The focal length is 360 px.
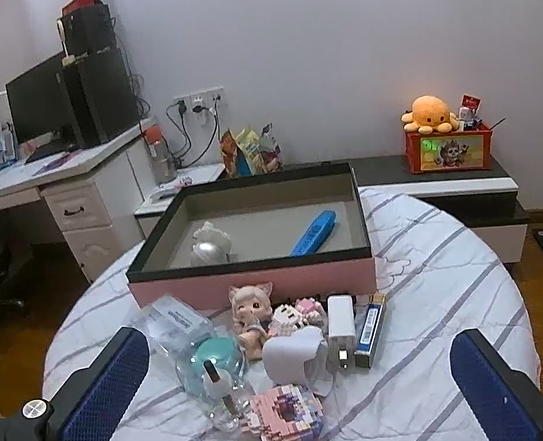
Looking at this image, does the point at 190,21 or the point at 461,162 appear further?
the point at 190,21

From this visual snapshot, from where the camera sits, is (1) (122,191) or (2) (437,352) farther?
(1) (122,191)

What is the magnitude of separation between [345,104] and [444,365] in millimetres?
1303

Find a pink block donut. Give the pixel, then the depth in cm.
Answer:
[287,417], 24.4 cm

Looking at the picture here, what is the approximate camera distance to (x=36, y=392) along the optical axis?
46.69 inches

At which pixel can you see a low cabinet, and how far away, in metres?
(457,180), 1.168 metres

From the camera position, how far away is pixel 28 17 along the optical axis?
1.409 meters

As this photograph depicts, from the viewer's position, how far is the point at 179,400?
295 mm

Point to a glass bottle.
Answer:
(222, 391)

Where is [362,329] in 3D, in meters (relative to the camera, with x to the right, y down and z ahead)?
(0.086, 0.105, 0.328)

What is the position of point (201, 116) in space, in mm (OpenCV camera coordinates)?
(-313, -459, 1542)

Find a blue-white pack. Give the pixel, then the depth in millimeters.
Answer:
(372, 327), 309 millimeters

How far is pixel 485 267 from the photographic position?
1.162ft

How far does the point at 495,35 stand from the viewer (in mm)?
1114

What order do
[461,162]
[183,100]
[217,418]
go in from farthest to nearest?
[183,100] → [461,162] → [217,418]

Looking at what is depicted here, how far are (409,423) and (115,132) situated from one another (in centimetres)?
146.9

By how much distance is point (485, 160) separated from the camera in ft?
3.895

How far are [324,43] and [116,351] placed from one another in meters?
1.439

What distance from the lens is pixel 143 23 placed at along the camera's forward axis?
1366mm

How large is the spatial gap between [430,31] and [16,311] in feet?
8.375

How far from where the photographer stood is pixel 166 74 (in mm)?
1478
